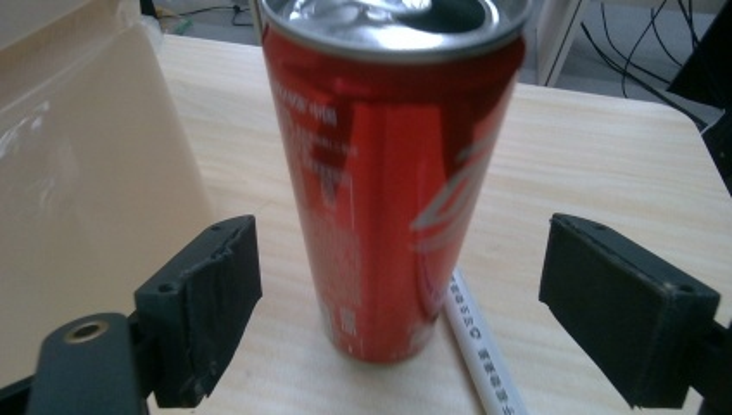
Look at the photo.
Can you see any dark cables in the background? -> Yes, there are some.
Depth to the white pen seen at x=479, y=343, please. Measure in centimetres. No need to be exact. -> 17 centimeters
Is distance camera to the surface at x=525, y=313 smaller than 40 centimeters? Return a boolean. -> true
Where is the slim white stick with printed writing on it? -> It is lying on the table next to the red can.
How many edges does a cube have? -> Twelve edges.
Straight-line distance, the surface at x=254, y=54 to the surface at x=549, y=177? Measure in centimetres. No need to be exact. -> 28 centimeters
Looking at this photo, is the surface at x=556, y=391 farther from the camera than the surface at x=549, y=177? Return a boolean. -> false
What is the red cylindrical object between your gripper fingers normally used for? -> It is normally used for holding a drink.
